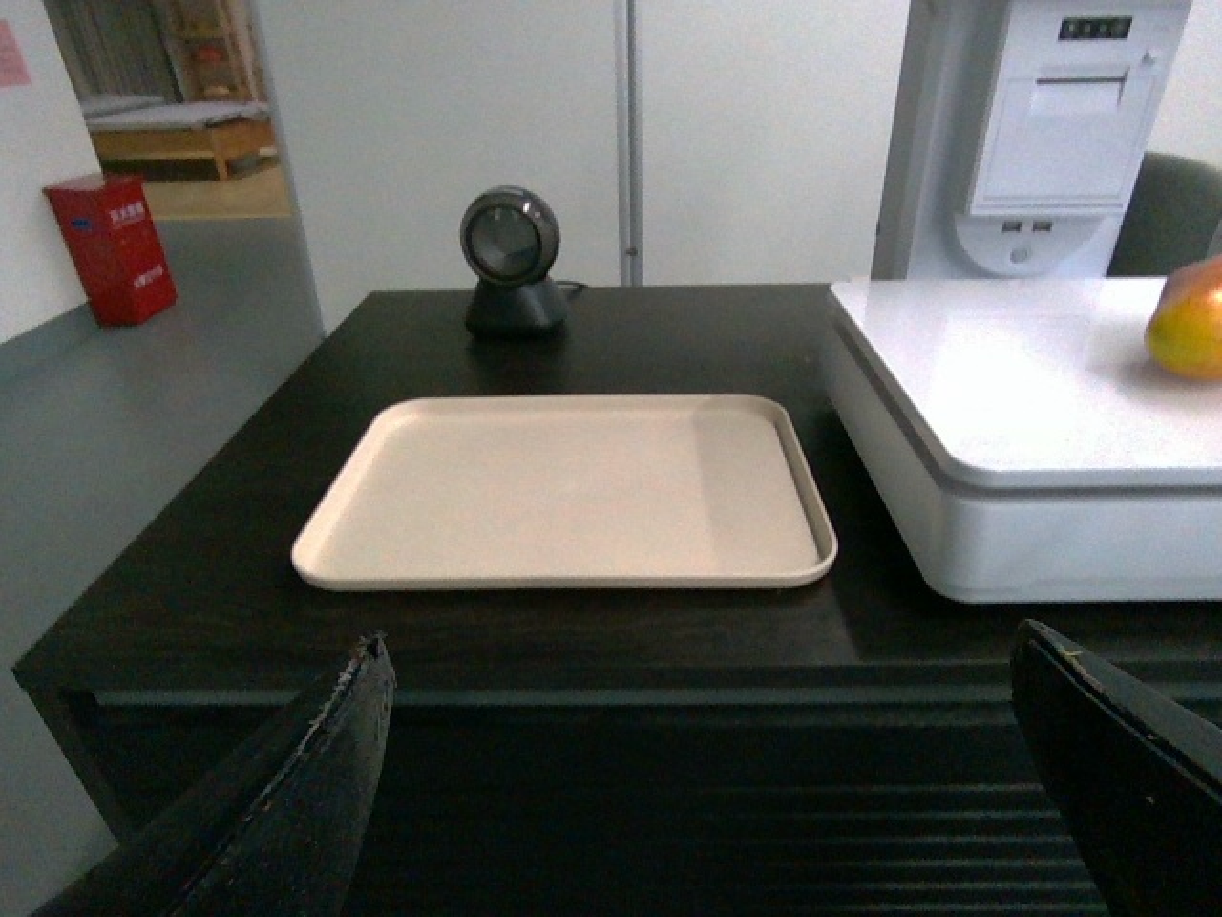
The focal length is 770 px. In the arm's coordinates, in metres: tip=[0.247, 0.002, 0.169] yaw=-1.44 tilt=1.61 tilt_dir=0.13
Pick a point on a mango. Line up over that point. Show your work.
Mango: pixel (1186, 323)
Going straight down, the gripper lands: below the picture
Gap right in the picture ≈ 0.275 m
Gap up in the picture ≈ 0.298 m
Picture right, in the arm's axes = (cos(yaw), sin(yaw)) = (cos(-1.44), sin(-1.44)) = (0.130, -0.991)
Picture up, in the arm's axes = (-sin(yaw), cos(yaw)) = (0.991, 0.130)
Move = gap right × picture right + gap up × picture up = 0.275 × (0.130, -0.991) + 0.298 × (0.991, 0.130) = (0.331, -0.234) m
Target = tip + move = (0.247, 0.002) + (0.331, -0.234) = (0.578, -0.232) m
Length of the move = √(0.331² + (-0.234)²) = 0.405 m
Already lined up (within 0.02 m)? 0.405 ≥ 0.02, so no
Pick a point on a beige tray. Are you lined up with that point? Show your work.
Beige tray: pixel (634, 491)
Going straight down, the gripper lands: below the picture
Gap right in the picture ≈ -0.005 m
Gap up in the picture ≈ 0.349 m
Picture right, in the arm's axes = (cos(yaw), sin(yaw)) = (cos(-1.44), sin(-1.44)) = (0.130, -0.991)
Picture up, in the arm's axes = (-sin(yaw), cos(yaw)) = (0.991, 0.130)
Move = gap right × picture right + gap up × picture up = -0.005 × (0.130, -0.991) + 0.349 × (0.991, 0.130) = (0.345, 0.050) m
Target = tip + move = (0.247, 0.002) + (0.345, 0.050) = (0.592, 0.052) m
Length of the move = √(0.345² + 0.050²) = 0.349 m
Lined up (within 0.02 m)? 0.349 ≥ 0.02, so no
